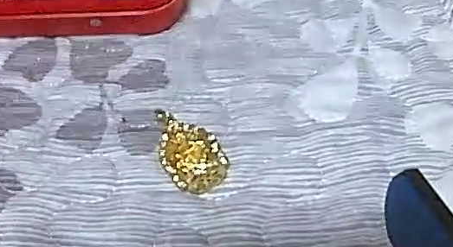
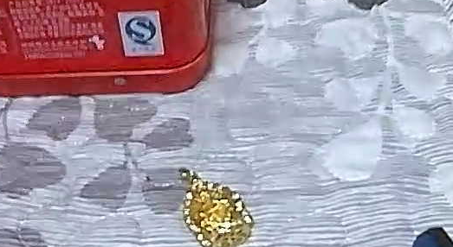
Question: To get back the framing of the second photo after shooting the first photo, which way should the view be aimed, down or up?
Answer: up

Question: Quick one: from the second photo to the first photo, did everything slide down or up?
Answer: up

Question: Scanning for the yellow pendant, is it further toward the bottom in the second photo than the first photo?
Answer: yes

